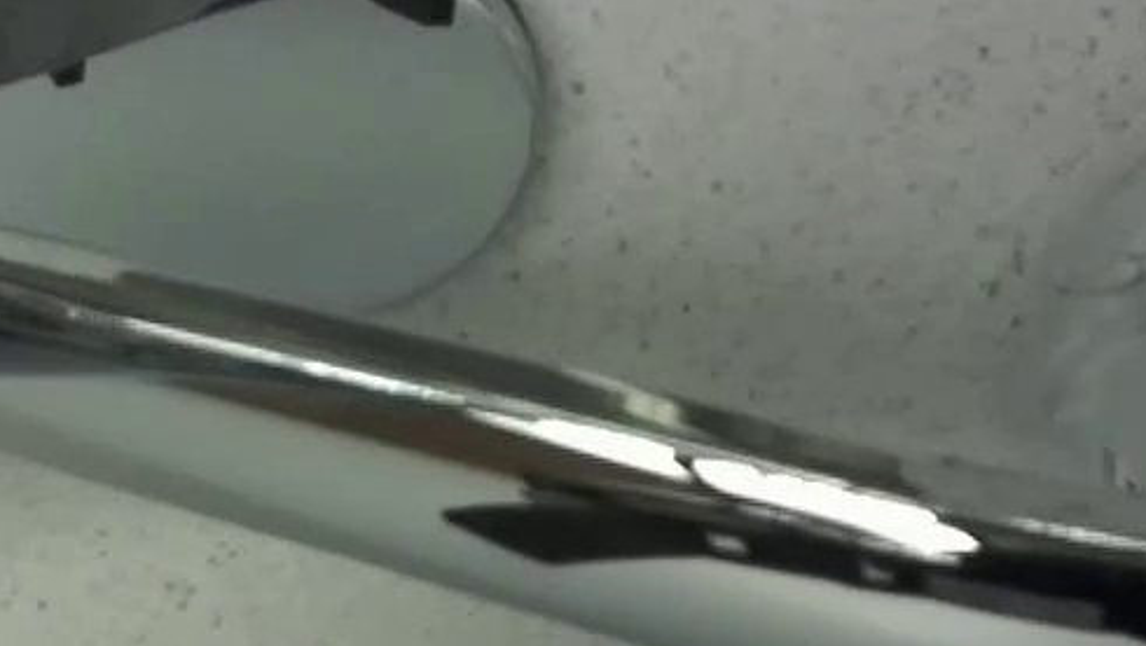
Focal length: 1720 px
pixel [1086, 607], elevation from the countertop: 13 cm.
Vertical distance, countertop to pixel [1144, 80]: 0 cm.
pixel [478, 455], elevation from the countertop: 11 cm.
